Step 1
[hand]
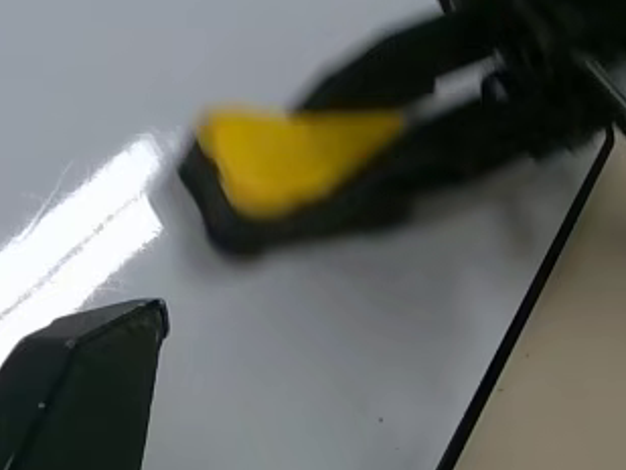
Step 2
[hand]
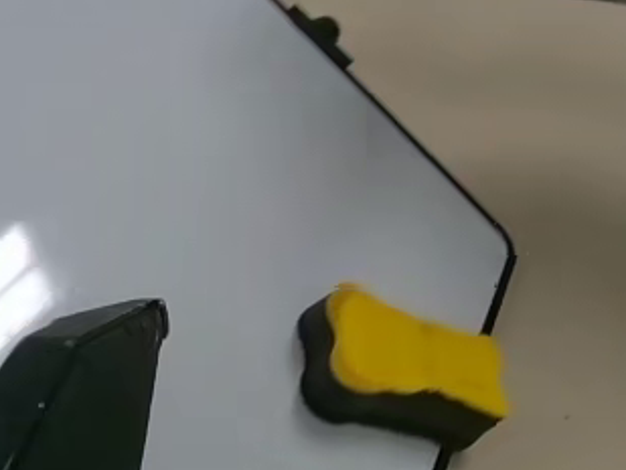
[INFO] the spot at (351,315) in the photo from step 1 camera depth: 216 millimetres.
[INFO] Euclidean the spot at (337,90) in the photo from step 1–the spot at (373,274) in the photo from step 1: 52 millimetres.
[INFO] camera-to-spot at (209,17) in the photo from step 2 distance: 276 millimetres.
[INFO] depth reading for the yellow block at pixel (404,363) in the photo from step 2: 227 millimetres.
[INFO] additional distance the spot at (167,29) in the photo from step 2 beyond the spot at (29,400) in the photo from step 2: 190 millimetres.
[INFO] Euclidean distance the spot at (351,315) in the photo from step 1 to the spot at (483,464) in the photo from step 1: 58 millimetres.
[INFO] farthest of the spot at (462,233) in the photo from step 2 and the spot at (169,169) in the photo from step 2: The spot at (462,233) in the photo from step 2.
